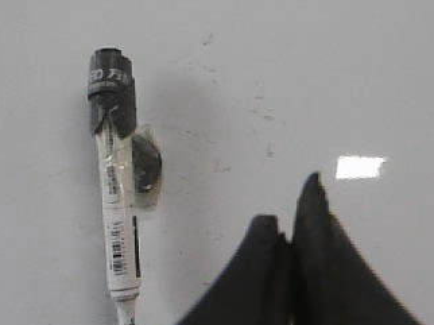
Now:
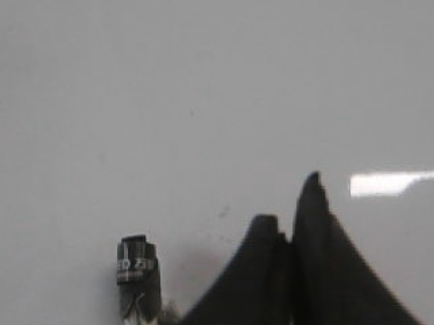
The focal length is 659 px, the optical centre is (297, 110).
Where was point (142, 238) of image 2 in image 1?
[117, 51]
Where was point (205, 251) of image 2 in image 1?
[186, 80]
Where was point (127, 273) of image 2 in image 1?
[99, 83]
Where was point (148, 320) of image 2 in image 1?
[122, 136]
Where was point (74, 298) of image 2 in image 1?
[42, 123]
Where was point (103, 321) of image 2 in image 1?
[72, 148]
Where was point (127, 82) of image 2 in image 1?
out of view
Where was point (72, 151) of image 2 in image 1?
out of view
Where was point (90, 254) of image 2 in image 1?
[61, 77]
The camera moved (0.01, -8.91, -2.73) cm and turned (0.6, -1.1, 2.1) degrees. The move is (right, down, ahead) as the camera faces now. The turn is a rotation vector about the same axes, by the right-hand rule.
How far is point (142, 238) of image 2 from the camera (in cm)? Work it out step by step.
In image 1: (117, 51)
Lens distortion: small
Corrected for the turn = (117, 51) rotated by (-0.6, 1.1, -2.1) degrees = (129, 65)
Parallax in y = 65 − 238 = -173 px
Pixels from centre = 65 − 110 = -45 px
Depth = (focal length × move down − pixels from centre × move ahead) ÷ parallax = (659 × (-8.91) − (-45) × (-2.73)) ÷ (-173) = (-5871.69 − 122.85) ÷ (-173) = -5994.54 ÷ (-173) = 34.7 cm
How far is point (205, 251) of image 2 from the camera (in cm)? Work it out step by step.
In image 1: (186, 80)
Lens distortion: small
Corrected for the turn = (186, 80) rotated by (-0.6, 1.1, -2.1) degrees = (198, 91)
Parallax in y = 91 − 251 = -160 px
Pixels from centre = 91 − 110 = -19 px
Depth = (focal length × move down − pixels from centre × move ahead) ÷ parallax = (659 × (-8.91) − (-19) × (-2.73)) ÷ (-160) = (-5871.69 − 51.87) ÷ (-160) = -5923.56 ÷ (-160) = 37.0 cm
